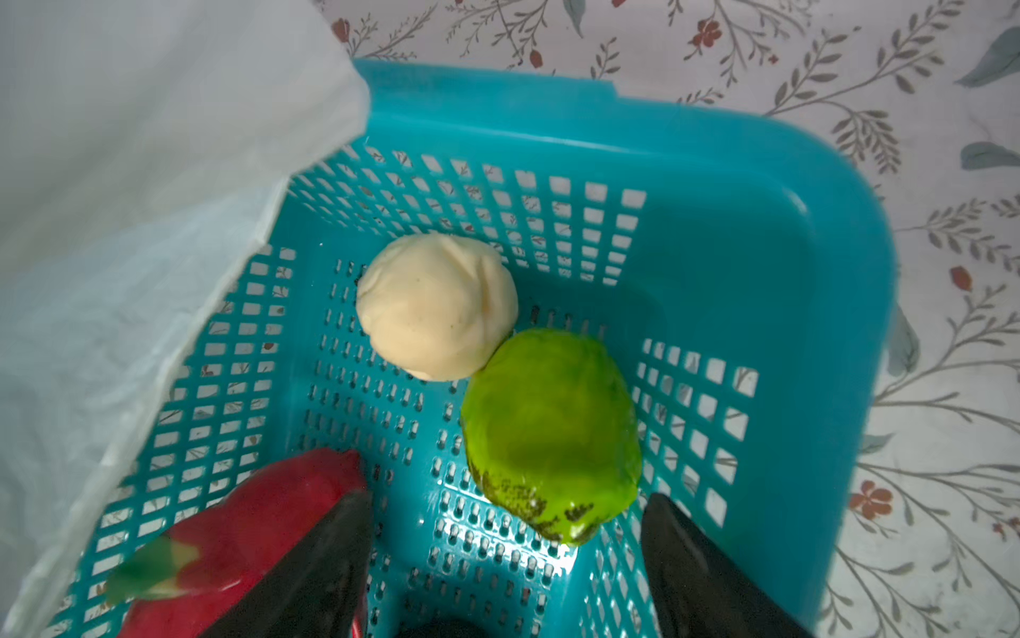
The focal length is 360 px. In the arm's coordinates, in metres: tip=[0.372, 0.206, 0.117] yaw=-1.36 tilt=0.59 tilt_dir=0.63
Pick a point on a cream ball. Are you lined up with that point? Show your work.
Cream ball: pixel (436, 303)
Where the gripper would land: (520, 480)
Error right in the picture ≈ -0.034 m
Error up in the picture ≈ 0.055 m
Picture right, in the arm's axes = (cos(yaw), sin(yaw)) = (cos(-1.36), sin(-1.36)) = (0.209, -0.978)
Picture up, in the arm's axes = (-sin(yaw), cos(yaw)) = (0.978, 0.209)
Move = error right × picture right + error up × picture up = -0.034 × (0.209, -0.978) + 0.055 × (0.978, 0.209) = (0.047, 0.045) m
Target = tip + move = (0.372, 0.206) + (0.047, 0.045) = (0.419, 0.251) m
Distance to move = √(0.047² + 0.045²) = 0.065 m
Lined up (within 0.02 m)? 0.065 ≥ 0.02, so no
